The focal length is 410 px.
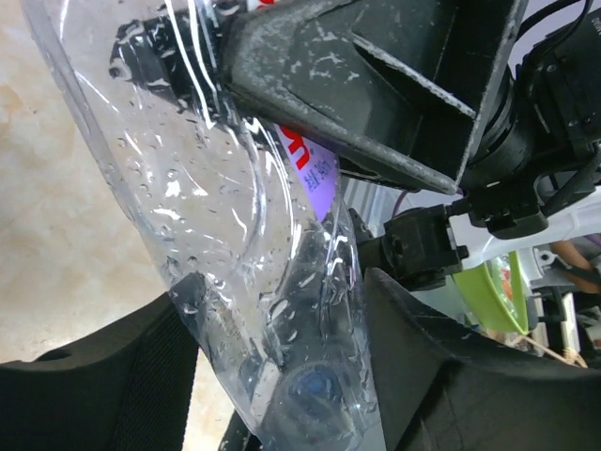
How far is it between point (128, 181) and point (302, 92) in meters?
0.043

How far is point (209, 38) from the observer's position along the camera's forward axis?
0.079 meters

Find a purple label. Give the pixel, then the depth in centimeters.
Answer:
[319,174], 10.5 centimeters

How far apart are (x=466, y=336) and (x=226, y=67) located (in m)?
0.067

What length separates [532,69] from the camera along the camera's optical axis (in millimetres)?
187

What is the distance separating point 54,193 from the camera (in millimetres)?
264

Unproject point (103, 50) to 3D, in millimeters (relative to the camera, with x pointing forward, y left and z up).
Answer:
(77, 39, 34)

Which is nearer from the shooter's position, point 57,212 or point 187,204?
point 187,204

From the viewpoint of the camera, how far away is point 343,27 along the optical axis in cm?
9.1

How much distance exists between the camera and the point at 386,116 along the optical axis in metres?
0.111

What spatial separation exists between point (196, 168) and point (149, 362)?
42mm

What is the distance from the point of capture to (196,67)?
8.0cm

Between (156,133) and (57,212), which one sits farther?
(57,212)

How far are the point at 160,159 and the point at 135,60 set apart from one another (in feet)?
0.066

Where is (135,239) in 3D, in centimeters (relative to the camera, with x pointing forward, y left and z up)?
(30.3, 12.5, -1.0)

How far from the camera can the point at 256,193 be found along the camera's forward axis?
97 millimetres

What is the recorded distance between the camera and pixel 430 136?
0.402 ft

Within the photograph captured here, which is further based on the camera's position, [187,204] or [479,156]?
[479,156]
